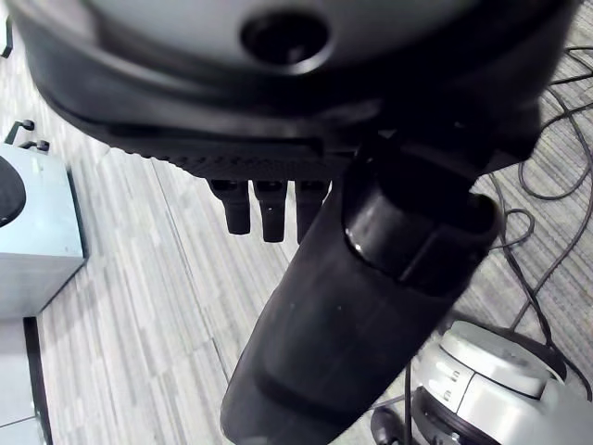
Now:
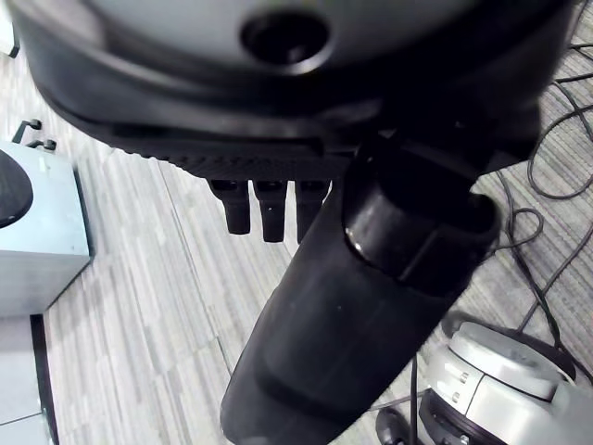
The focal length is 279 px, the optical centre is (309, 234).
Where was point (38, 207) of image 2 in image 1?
[31, 208]
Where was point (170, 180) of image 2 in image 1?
[164, 181]
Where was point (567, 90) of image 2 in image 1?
[557, 92]
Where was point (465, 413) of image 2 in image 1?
[456, 411]
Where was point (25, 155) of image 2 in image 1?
[17, 156]
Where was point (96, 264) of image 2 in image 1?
[90, 266]
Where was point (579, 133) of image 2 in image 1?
[569, 135]
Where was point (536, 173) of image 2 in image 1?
[527, 174]
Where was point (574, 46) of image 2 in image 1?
[564, 49]
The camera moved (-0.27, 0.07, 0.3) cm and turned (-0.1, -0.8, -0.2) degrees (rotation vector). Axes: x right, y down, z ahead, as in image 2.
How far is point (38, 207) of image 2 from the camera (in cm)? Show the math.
In image 1: (31, 208)
Lens distortion: small
With the camera's turn undone = (31, 208) rotated by (0.1, 0.8, 0.2) degrees = (39, 207)
Disparity in x = 39 - 38 = 1 px, too small to triangulate
Depth by eye ≈ 109.6 cm
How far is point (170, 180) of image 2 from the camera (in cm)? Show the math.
In image 1: (164, 181)
Lens distortion: small
With the camera's turn undone = (164, 181) rotated by (0.1, 0.8, 0.2) degrees = (169, 180)
Disparity in x = 169 - 170 = -1 px, too small to triangulate
Depth by eye ≈ 101.5 cm
